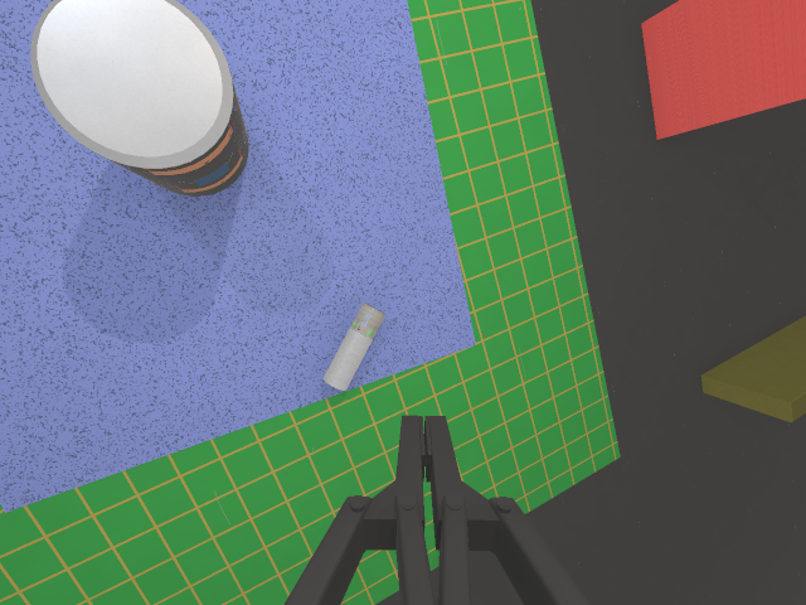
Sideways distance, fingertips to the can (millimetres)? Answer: 118 left
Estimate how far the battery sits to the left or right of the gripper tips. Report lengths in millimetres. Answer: 46 left
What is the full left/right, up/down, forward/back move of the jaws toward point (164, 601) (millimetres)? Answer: 197 left; 230 down; 53 forward
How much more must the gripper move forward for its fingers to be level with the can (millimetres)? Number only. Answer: 66
